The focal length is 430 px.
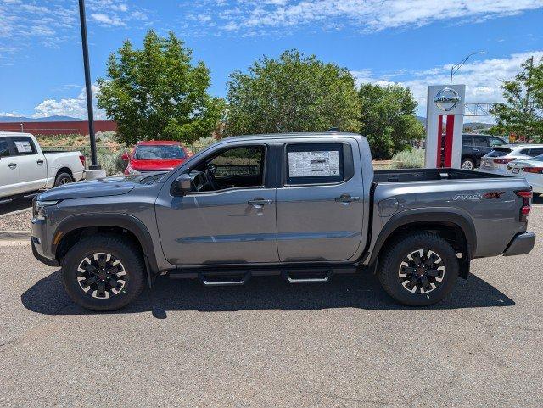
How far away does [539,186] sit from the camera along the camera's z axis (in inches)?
410

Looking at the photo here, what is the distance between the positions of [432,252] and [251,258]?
6.02 feet

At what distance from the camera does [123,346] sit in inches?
145

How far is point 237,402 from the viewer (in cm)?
290

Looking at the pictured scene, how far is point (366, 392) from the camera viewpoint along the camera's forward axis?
3.01 meters

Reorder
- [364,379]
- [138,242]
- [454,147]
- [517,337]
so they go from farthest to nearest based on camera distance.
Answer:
1. [454,147]
2. [138,242]
3. [517,337]
4. [364,379]

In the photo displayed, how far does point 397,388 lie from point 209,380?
1374 millimetres

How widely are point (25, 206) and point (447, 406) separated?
10023 millimetres

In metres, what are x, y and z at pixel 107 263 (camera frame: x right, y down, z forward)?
(-1.66, 0.60, 4.30)

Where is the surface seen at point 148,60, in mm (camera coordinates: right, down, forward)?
(-5034, -5888, 17453)

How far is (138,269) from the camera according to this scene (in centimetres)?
429

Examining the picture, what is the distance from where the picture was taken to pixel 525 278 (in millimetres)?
5270

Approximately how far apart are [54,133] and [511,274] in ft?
160

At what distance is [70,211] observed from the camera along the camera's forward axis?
13.8 feet

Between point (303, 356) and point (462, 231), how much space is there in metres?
2.11

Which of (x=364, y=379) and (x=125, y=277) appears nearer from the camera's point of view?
(x=364, y=379)

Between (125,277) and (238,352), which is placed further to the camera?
(125,277)

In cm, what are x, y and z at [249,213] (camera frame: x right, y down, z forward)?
(-22, 9, 420)

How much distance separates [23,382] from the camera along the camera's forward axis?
10.4ft

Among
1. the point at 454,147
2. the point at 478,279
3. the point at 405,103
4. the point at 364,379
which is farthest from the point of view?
the point at 405,103

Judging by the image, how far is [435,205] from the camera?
4207 millimetres

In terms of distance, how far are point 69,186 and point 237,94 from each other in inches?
616

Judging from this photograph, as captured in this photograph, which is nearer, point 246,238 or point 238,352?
point 238,352
